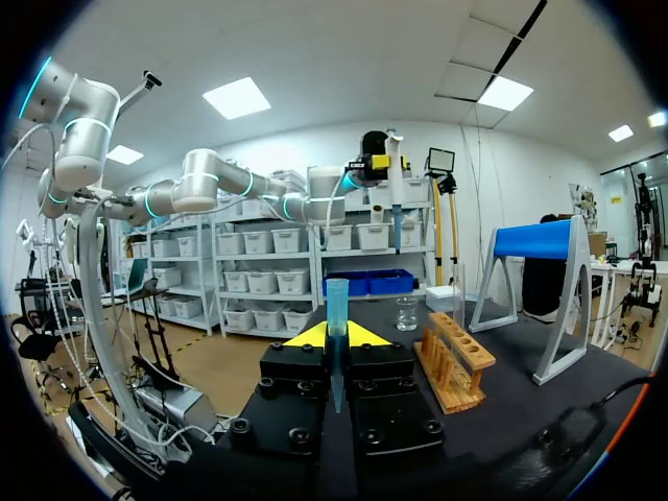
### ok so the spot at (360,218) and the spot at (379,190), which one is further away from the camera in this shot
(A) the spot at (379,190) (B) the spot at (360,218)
B

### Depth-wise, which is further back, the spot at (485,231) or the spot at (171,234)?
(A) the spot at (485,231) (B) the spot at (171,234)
B

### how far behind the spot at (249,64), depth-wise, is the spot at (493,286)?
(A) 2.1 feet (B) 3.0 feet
B

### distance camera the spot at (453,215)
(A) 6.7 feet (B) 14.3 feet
A

